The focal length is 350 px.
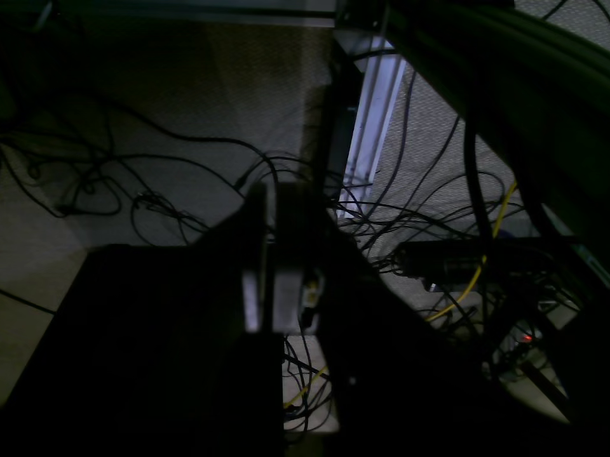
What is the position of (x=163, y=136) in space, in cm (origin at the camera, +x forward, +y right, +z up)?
(67.7, -28.6, 18.7)

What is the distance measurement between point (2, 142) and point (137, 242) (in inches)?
13.94

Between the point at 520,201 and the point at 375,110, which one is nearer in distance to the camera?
the point at 375,110

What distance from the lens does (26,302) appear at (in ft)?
3.373

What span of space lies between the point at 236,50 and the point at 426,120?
14.59 inches

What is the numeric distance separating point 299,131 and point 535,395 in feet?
4.159

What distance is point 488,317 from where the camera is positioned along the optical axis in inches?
38.91

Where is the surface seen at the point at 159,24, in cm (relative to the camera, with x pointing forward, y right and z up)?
(54.6, -23.8, 33.4)

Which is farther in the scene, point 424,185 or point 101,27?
point 424,185

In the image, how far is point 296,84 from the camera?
622mm

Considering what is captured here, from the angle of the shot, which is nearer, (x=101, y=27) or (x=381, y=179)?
(x=101, y=27)

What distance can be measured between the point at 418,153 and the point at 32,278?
1105mm

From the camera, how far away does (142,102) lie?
631mm

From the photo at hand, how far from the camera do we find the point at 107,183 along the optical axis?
0.748m

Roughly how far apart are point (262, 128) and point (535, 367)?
1217 mm

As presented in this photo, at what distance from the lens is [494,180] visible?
2.542ft

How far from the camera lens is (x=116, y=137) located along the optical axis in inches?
26.58

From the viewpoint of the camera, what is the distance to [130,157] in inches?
27.72

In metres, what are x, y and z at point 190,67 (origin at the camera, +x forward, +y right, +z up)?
(0.594, -0.201, 0.283)

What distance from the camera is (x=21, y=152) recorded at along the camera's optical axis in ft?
2.259

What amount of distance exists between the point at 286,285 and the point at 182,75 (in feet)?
2.043
